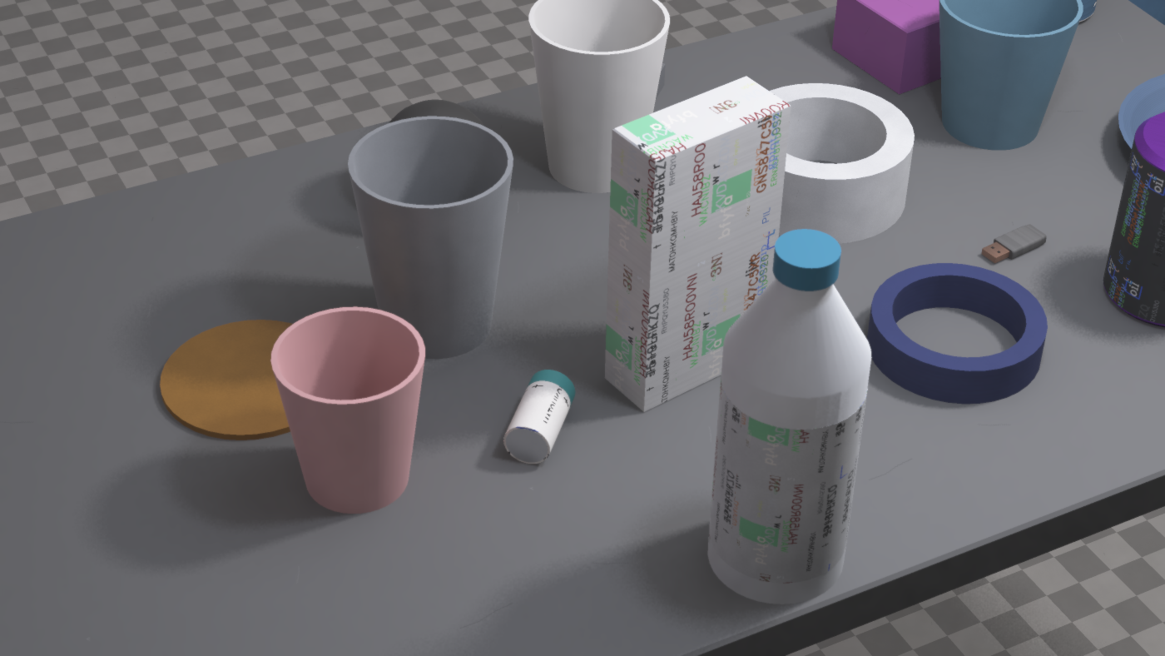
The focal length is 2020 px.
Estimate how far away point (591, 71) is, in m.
1.219
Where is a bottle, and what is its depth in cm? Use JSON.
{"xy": [789, 429], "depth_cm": 93.7}
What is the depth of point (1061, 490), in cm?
107.7
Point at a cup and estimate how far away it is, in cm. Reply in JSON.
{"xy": [594, 79], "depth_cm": 122.3}
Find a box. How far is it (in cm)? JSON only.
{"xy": [690, 235], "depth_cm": 106.4}
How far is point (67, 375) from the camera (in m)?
1.138
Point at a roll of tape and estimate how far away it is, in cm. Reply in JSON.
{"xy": [948, 370], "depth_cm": 111.8}
